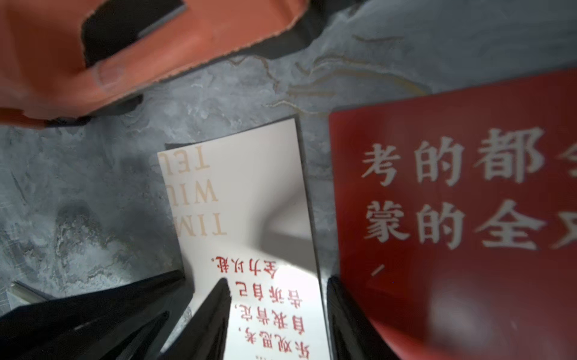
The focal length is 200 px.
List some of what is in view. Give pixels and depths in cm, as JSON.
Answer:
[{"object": "orange plastic case", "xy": [140, 53], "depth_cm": 7.5}]

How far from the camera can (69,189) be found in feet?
0.653

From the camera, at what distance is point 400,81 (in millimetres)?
76

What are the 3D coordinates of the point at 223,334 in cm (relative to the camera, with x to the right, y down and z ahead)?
(-2.4, 6.3, 8.6)

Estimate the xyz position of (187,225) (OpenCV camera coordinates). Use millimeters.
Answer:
(-61, 31, 135)

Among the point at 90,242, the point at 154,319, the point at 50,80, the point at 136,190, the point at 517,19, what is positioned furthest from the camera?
the point at 90,242

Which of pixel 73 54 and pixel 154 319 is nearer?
pixel 73 54

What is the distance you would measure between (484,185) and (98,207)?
26.0cm

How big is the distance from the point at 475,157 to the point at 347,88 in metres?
0.051

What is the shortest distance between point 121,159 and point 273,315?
0.153 metres

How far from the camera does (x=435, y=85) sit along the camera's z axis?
0.236 feet

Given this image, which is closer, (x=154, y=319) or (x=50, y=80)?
(x=50, y=80)

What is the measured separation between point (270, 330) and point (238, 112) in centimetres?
11.7

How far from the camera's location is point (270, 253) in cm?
11.1

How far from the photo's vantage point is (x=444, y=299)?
0.079 m

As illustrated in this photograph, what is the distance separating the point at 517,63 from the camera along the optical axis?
63 mm

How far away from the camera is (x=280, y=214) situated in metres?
0.105

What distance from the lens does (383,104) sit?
0.079 meters
